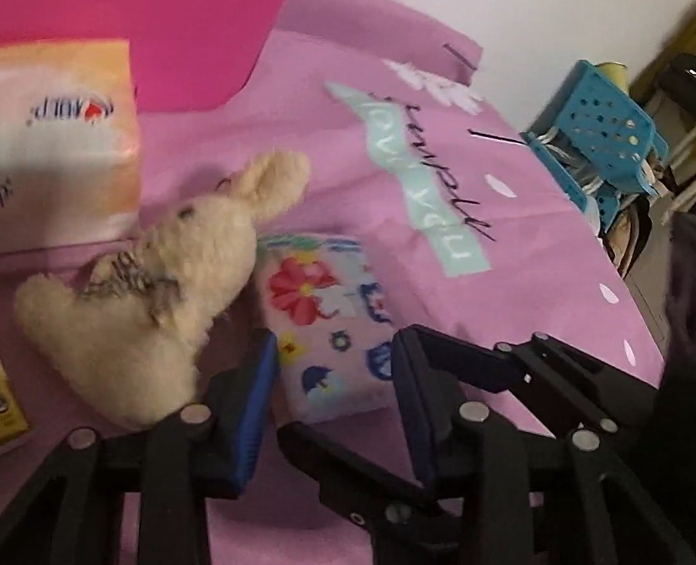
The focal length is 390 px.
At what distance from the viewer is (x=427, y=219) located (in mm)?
243

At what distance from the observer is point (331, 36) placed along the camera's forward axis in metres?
0.355

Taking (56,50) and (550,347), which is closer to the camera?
(56,50)

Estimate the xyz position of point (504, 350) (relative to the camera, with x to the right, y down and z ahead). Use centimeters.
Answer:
(7.1, 3.2, 16.3)

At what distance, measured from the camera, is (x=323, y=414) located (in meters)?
0.123

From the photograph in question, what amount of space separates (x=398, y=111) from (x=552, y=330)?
0.672 ft

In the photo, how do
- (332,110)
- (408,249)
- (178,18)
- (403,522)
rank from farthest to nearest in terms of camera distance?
(332,110)
(408,249)
(178,18)
(403,522)

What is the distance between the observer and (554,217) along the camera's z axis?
13.84 inches

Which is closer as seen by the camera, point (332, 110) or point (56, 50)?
point (56, 50)

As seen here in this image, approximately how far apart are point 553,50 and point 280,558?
31.00 inches

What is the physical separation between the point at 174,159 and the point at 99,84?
0.227ft

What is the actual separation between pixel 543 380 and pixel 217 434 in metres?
0.125

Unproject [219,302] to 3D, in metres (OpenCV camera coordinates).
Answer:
(-0.040, 0.007, 0.116)

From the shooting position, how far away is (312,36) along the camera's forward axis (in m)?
0.313

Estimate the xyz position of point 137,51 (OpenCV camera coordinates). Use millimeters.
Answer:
(-103, -111, 143)

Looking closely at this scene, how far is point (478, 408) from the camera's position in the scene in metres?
0.079

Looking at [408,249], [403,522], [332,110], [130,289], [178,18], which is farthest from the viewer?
[332,110]

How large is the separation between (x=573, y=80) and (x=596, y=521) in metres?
0.866

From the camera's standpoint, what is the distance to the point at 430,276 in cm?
21.6

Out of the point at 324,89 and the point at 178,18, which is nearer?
the point at 178,18

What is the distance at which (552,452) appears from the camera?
71 mm

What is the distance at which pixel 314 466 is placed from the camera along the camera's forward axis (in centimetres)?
10.8

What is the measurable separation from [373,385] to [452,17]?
50.3 cm
